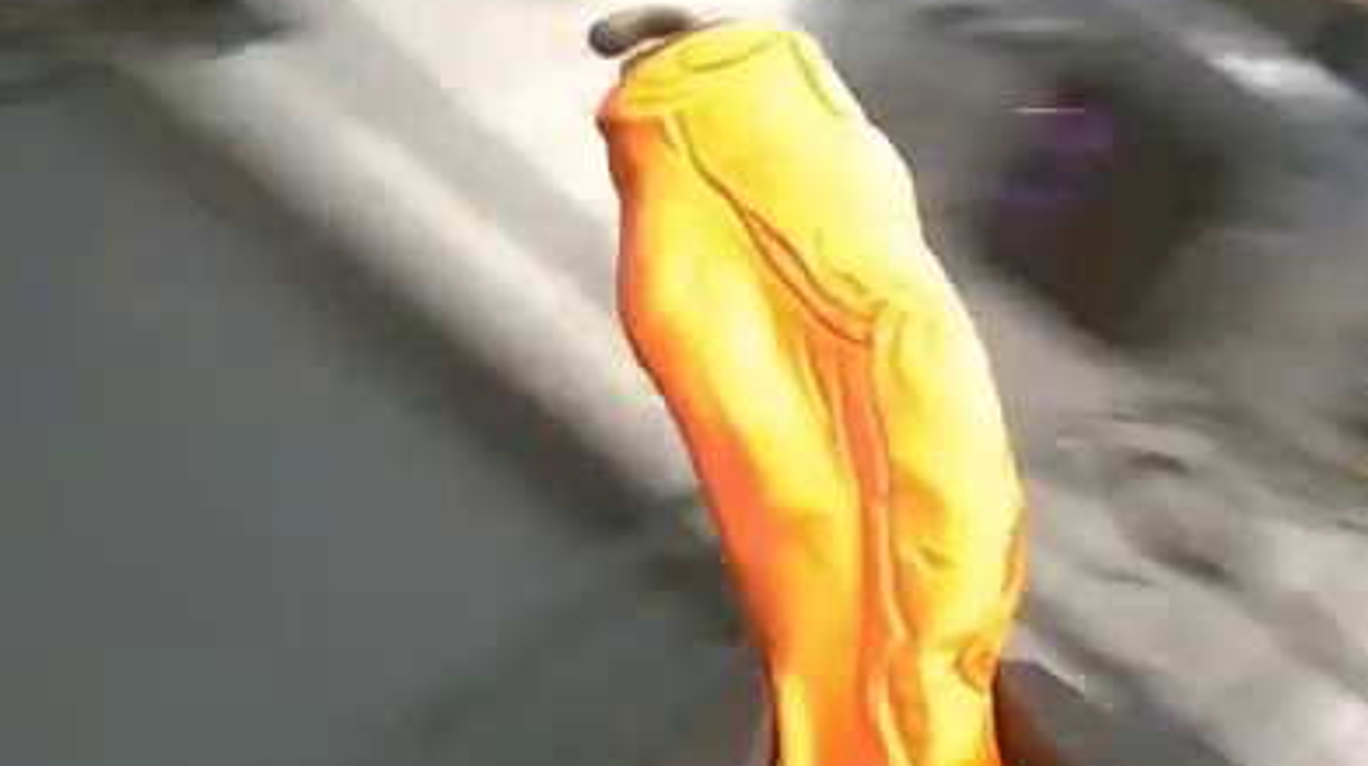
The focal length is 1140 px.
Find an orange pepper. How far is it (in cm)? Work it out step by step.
Pixel: (841, 494)
Edges: (738, 587), (1023, 534)
Size in the image = √((1023 - 738)² + (587 - 534)²) = 290 px
Physical size ≈ 2.6 cm
Distance from the camera = focal length · physical size / size in the image = 1140 · 2.6 / 290 = 10.2 cm
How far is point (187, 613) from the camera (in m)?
0.32
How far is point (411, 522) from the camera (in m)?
0.37
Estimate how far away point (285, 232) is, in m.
0.43
